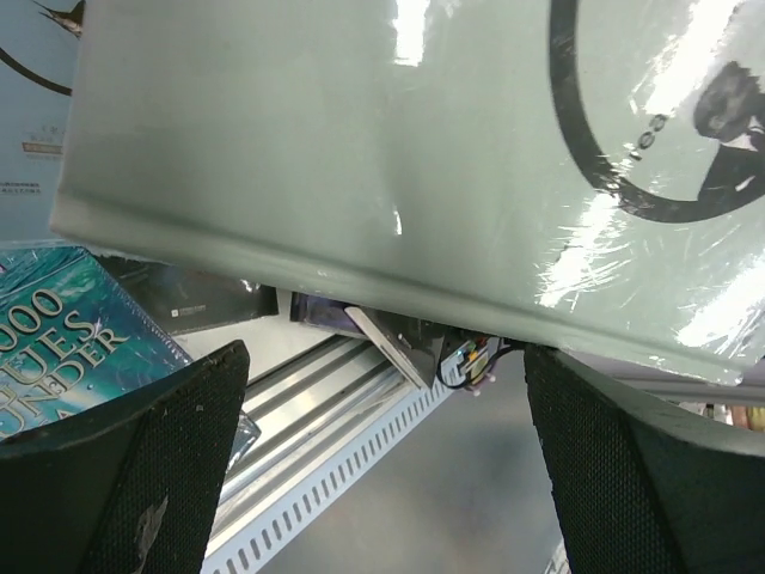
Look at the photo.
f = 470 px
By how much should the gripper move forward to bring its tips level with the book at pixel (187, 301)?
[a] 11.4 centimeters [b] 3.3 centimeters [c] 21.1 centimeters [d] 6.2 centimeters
[a]
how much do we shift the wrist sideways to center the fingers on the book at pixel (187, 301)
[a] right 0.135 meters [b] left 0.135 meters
[b]
